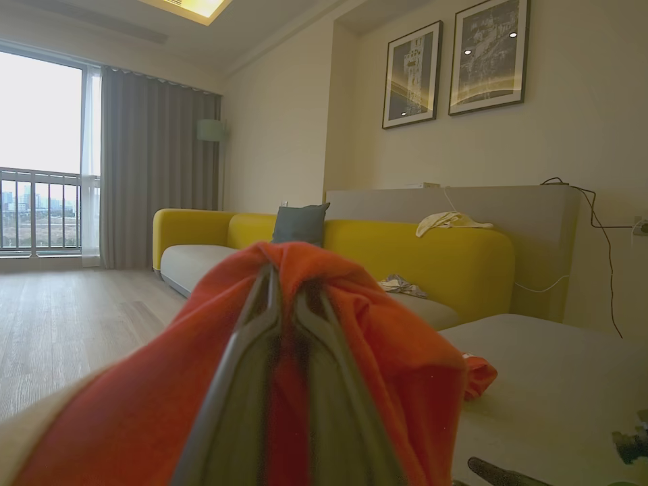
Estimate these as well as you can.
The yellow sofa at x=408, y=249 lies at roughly 1.61 meters from the camera.
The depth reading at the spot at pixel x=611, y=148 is 1.50 meters.
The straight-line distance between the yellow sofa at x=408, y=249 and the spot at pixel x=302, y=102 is 1.72 meters.
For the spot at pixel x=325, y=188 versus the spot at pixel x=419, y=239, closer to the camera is the spot at pixel x=419, y=239.
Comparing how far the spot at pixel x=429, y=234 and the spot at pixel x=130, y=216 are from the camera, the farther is the spot at pixel x=130, y=216.
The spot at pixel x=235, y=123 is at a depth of 3.53 meters.
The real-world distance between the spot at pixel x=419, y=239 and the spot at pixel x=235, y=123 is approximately 2.74 meters.
